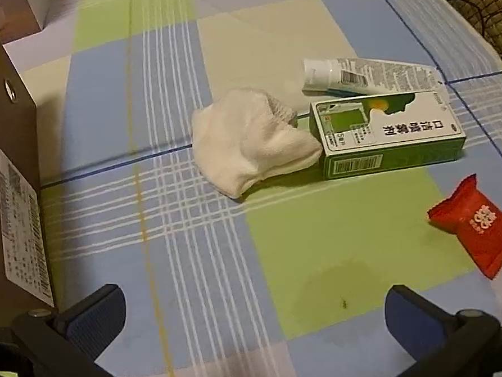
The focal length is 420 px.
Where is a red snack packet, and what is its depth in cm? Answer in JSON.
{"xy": [476, 229], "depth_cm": 24.8}
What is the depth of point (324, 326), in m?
0.244
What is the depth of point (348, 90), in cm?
33.5
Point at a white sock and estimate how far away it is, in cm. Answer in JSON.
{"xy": [253, 143], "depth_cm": 27.2}
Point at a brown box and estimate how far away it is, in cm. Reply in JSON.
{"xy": [3, 180], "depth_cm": 23.4}
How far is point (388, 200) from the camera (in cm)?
29.0
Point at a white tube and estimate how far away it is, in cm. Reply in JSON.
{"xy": [366, 74], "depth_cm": 34.0}
